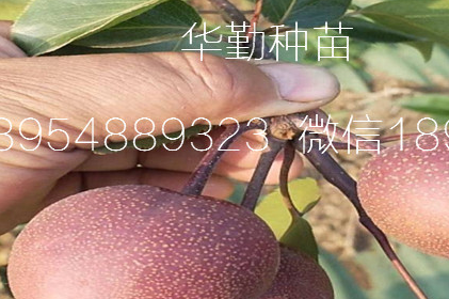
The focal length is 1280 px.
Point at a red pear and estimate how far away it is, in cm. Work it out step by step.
Location: (139, 264)
Opposite edges: (9, 272), (277, 255)
Span in the image = √((277 - 9)² + (272 - 255)²) = 269 px
True span ≈ 6.0 cm
Depth = focal length · true span / span in the image = 1280 · 6.0 / 269 = 28.6 cm
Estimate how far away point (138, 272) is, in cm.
28.0
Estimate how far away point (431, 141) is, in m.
0.296
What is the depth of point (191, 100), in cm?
31.6
